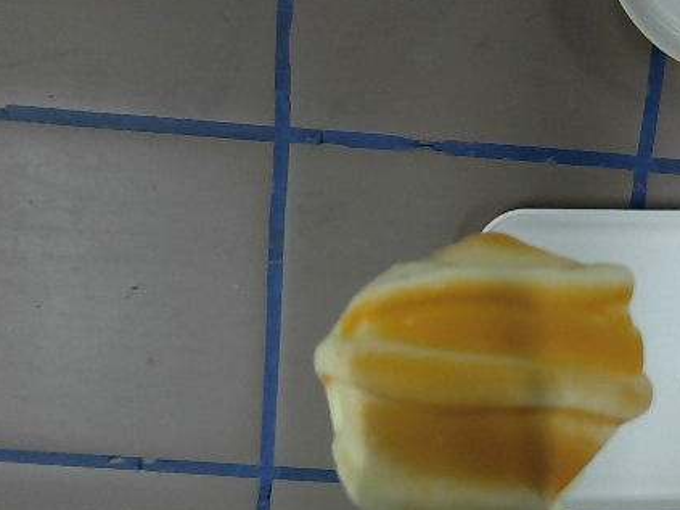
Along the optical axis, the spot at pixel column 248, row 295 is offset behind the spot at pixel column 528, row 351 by 15 inches.
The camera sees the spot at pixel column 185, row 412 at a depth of 21 inches.
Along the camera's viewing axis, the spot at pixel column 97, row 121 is 19 inches out.
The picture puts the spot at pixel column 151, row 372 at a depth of 20 inches.
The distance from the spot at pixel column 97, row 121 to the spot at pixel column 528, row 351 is 16 inches.
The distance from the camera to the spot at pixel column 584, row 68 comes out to 18 inches.
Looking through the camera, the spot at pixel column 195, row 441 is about 21 inches away.
